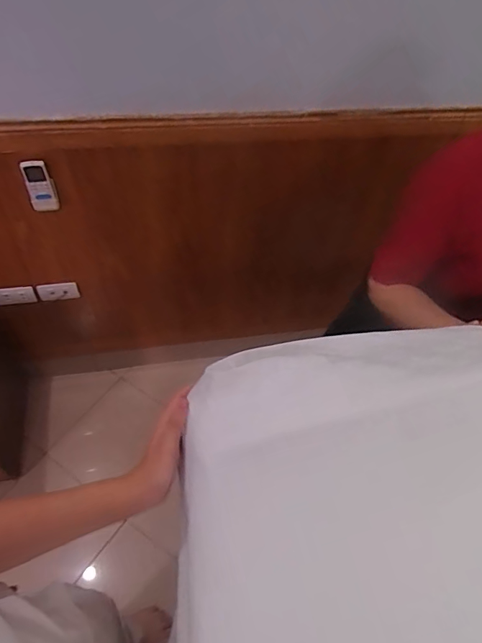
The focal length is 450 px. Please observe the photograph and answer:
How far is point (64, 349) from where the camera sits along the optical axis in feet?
5.209

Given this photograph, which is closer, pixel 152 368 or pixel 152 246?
pixel 152 246

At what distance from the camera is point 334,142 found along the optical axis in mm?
1120

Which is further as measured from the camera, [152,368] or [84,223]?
[152,368]

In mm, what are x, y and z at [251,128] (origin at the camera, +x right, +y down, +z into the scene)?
(25, -464, 1086)

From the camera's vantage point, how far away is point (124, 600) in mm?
1292

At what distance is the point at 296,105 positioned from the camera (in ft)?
3.762

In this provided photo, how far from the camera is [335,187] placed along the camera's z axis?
122.4 centimetres

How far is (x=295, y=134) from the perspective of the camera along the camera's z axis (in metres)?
1.104

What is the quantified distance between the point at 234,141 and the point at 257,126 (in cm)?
6.4

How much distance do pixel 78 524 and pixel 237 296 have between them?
1.104 meters

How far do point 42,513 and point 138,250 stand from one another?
3.033 feet

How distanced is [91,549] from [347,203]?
1271 mm

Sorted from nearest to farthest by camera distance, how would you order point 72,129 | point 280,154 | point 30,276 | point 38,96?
point 38,96
point 72,129
point 280,154
point 30,276

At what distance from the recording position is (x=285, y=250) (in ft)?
4.612

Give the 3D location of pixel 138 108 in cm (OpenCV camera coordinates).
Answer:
(-21.9, -45.7, 96.8)

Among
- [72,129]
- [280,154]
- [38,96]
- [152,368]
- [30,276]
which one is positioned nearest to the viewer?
[38,96]

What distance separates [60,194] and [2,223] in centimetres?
17.5

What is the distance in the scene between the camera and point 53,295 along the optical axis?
136.0 cm

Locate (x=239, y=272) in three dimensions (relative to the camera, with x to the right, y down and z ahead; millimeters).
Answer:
(-3, -159, 1460)

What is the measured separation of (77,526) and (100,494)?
0.133 ft

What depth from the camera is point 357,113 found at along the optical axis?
41.60 inches

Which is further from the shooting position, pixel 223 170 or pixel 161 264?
pixel 161 264
